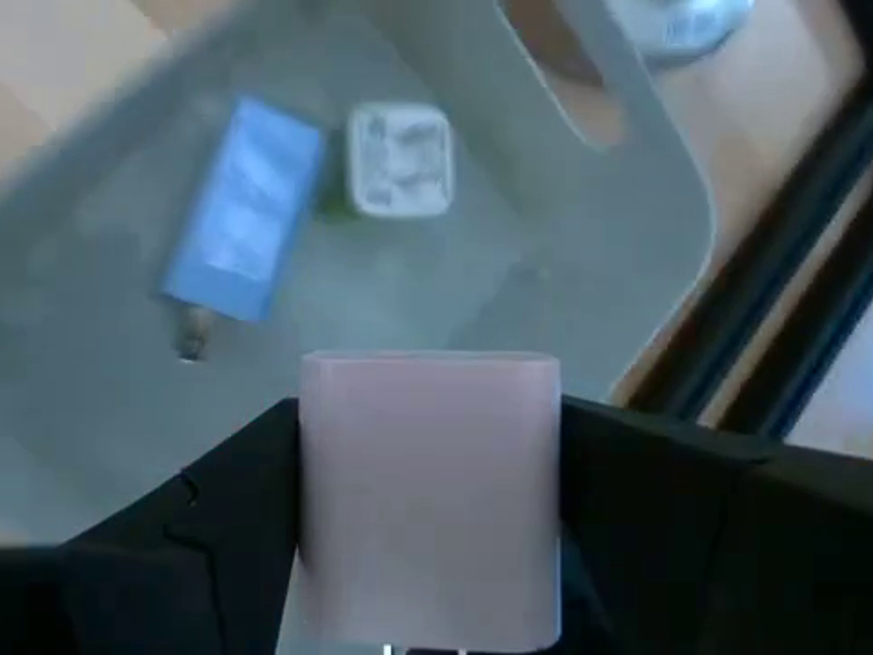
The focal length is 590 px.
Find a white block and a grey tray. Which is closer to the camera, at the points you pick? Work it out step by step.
White block: pixel (426, 490), depth ≈ 8.3 cm
Grey tray: pixel (13, 364), depth ≈ 17.6 cm
Comparison: 8.3 < 17.6
Closer: white block
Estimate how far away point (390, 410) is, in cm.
8.4
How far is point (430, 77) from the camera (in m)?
0.222
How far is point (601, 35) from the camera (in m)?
0.160
